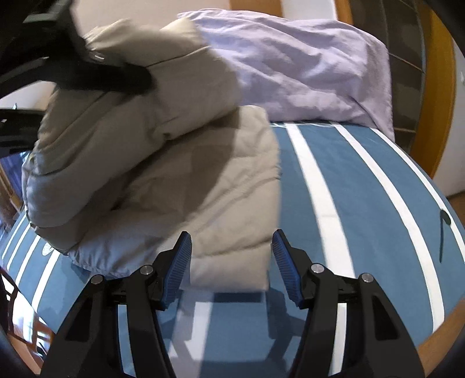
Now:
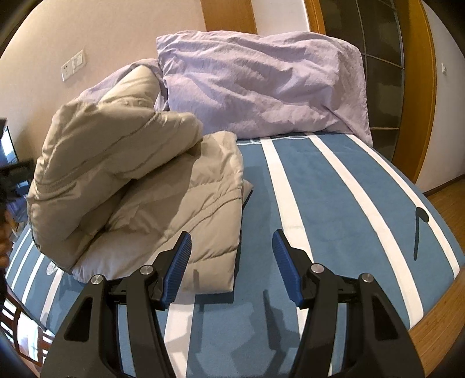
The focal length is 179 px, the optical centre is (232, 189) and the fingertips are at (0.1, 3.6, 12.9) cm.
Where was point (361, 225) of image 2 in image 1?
[393, 221]
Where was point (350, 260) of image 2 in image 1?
[385, 258]
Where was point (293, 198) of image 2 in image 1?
[325, 186]
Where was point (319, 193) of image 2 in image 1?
[351, 183]
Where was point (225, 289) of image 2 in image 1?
[258, 287]
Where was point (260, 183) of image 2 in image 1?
[289, 167]
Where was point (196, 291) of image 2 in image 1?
[222, 288]
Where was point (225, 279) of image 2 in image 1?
[258, 275]
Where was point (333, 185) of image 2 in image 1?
[364, 177]
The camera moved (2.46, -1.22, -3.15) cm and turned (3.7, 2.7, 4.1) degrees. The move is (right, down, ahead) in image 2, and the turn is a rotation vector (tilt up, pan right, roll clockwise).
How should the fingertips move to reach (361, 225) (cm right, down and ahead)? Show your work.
In image 1: (393, 221)
Lens distortion: too large to triangulate
Depth by eye: about 19.3 cm
Right of the camera: about 17.5 cm
Down from the camera: about 4.8 cm
From the fingertips = (right, down, depth) - fingertips = (17.5, 4.8, 19.3) - (0.1, 3.6, 12.9) = (17.4, 1.2, 6.4) cm
Between the fingers? no
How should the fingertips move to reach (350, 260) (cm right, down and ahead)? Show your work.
In image 1: (385, 258)
Lens distortion: too large to triangulate
Depth by eye: about 15.9 cm
Right of the camera: about 13.5 cm
Down from the camera: about 8.1 cm
From the fingertips = (right, down, depth) - fingertips = (13.5, 8.1, 15.9) - (0.1, 3.6, 12.9) = (13.4, 4.5, 3.0) cm
Between the fingers? no
